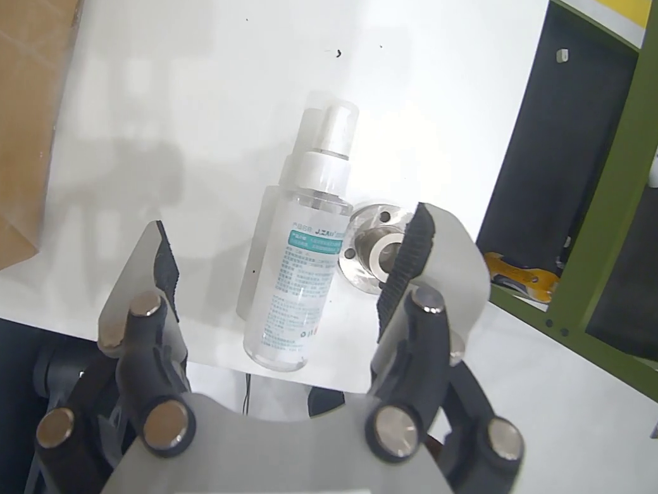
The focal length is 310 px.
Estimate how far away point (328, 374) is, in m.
0.203
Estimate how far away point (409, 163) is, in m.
0.181
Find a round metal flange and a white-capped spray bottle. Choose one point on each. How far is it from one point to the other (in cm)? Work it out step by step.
Round metal flange: at (373, 235), depth ~ 17.3 cm
White-capped spray bottle: at (312, 216), depth ~ 14.8 cm
Difference across the image ~ 3.8 cm
Depth difference = 17.3 - 14.8 = 2.5 cm
Straight-line distance = sqrt(difference across the image**2 + depth difference**2) = sqrt(3.8**2 + 2.5**2) = 4.5 cm
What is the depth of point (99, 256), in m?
0.183
